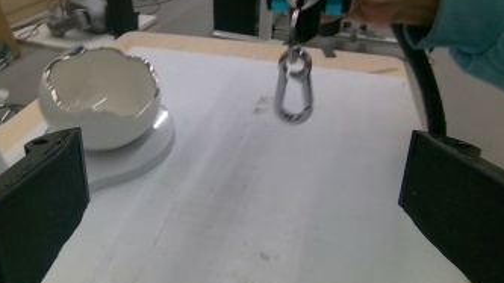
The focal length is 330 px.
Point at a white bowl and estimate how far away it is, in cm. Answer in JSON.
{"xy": [100, 97], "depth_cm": 42.7}
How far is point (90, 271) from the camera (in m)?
0.286
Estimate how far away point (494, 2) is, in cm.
25.8
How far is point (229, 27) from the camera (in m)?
2.215
